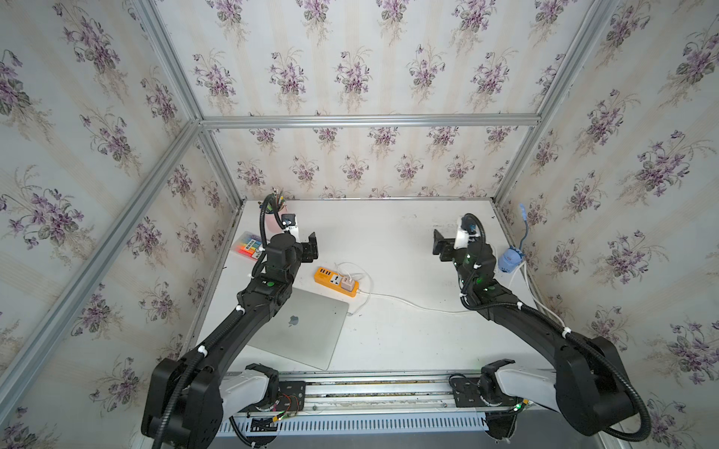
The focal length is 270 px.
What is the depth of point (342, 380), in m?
0.77
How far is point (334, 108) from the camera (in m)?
0.96
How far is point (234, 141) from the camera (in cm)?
102.2
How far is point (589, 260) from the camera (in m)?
0.81
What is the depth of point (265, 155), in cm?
107.7
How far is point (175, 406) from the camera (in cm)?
36.6
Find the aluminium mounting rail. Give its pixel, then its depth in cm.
(285, 394), 73.4 cm
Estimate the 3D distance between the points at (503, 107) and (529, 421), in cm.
96.3
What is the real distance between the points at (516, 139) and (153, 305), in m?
1.32
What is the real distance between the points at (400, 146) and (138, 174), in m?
0.84
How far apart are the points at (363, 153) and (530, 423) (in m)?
0.99
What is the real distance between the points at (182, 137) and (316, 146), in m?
0.44
